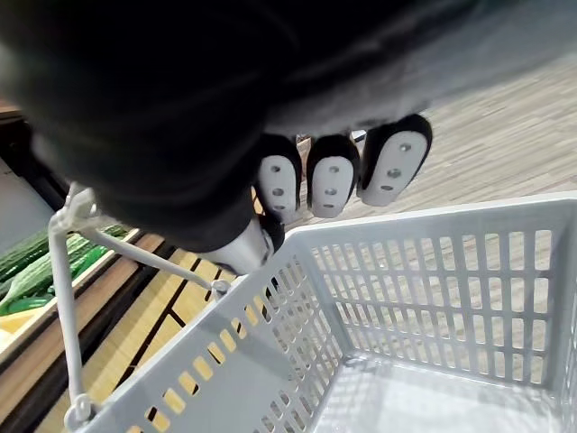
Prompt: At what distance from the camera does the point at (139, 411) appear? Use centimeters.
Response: 18.6

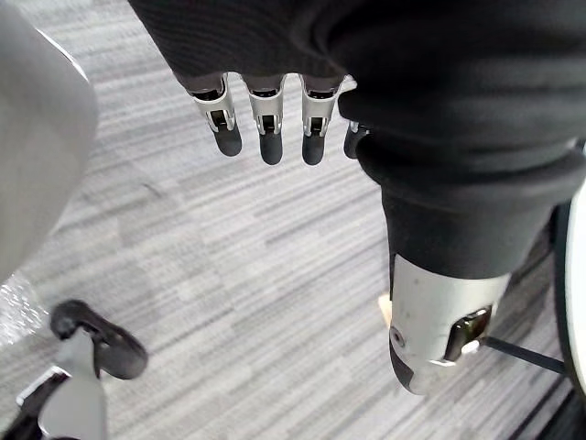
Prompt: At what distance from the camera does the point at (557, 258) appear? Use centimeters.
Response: 49.8

